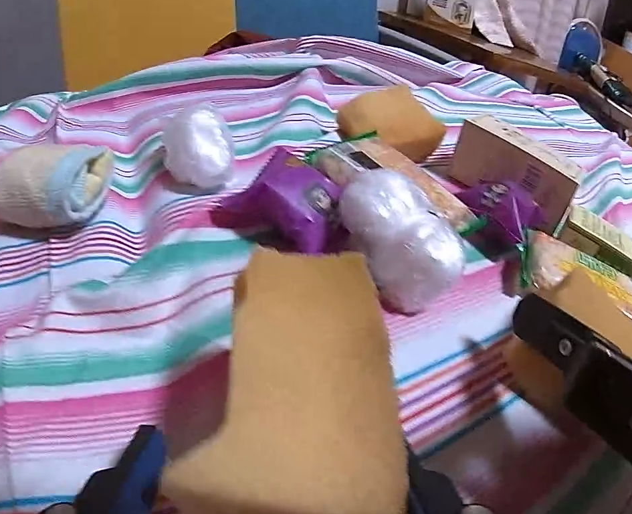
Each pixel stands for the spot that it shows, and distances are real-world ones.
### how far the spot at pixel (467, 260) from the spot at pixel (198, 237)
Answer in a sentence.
The spot at pixel (467, 260) and the spot at pixel (198, 237) are 14.6 cm apart.

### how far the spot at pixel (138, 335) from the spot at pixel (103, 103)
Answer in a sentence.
The spot at pixel (138, 335) and the spot at pixel (103, 103) are 29.1 cm apart.

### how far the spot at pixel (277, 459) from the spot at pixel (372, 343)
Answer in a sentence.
The spot at pixel (277, 459) and the spot at pixel (372, 343) are 3.8 cm apart.

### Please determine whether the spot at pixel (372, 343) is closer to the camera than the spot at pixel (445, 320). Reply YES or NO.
YES

